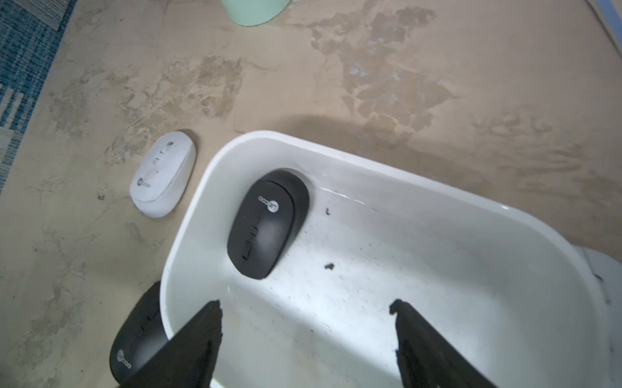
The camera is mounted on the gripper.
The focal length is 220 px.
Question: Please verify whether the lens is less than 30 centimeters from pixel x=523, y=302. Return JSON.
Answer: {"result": true}

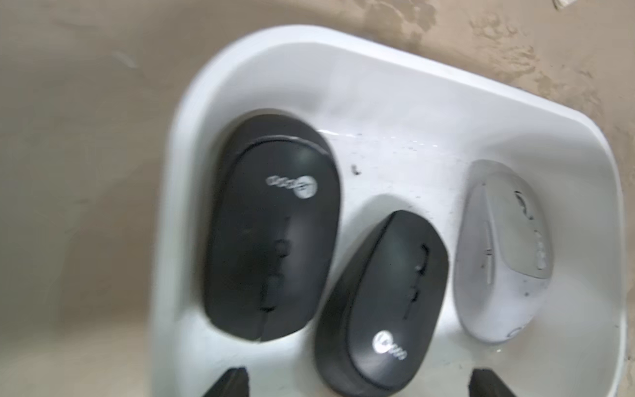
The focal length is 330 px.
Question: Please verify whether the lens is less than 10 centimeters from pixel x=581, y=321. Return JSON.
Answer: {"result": false}

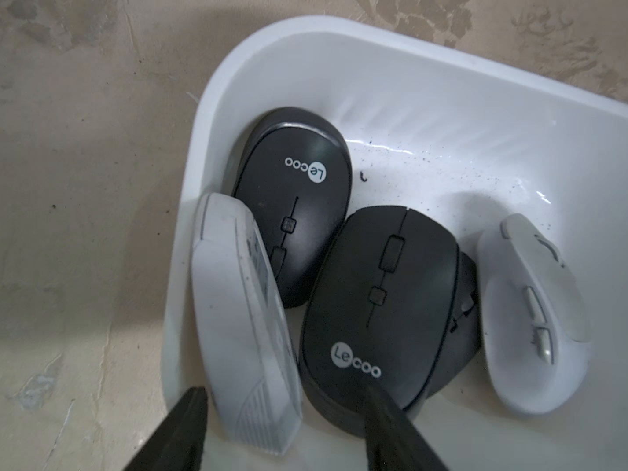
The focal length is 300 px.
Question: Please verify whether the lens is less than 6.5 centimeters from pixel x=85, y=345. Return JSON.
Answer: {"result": false}

